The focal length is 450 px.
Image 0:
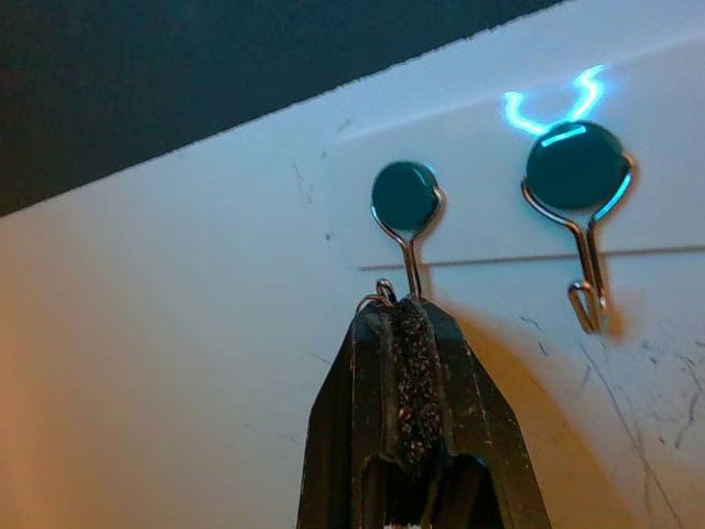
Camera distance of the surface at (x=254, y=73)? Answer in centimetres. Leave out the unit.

15.2

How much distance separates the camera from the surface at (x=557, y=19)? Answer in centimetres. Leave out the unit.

9.4

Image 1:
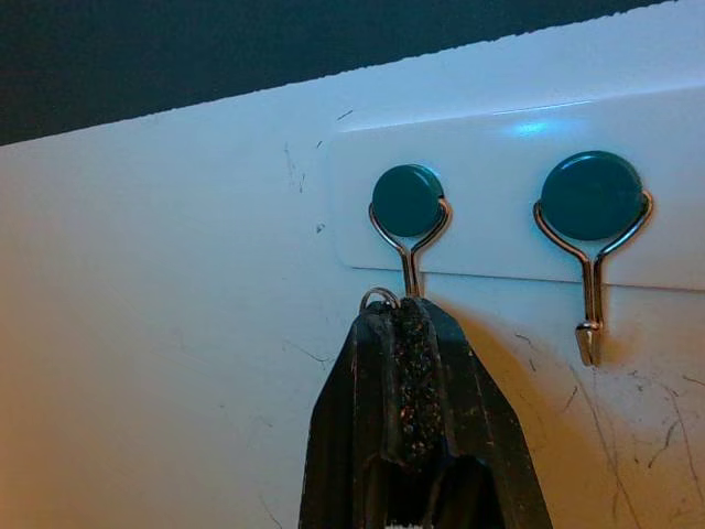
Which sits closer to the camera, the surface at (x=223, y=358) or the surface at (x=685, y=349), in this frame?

surface at (x=685, y=349)

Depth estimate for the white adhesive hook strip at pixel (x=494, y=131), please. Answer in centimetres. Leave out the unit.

10.5

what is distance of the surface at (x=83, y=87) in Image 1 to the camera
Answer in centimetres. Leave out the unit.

17.8

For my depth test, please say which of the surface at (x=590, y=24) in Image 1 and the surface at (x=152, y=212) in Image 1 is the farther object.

surface at (x=152, y=212) in Image 1

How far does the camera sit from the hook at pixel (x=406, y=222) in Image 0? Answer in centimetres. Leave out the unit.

11.7

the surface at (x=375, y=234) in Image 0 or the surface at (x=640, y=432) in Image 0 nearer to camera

surface at (x=640, y=432) in Image 0

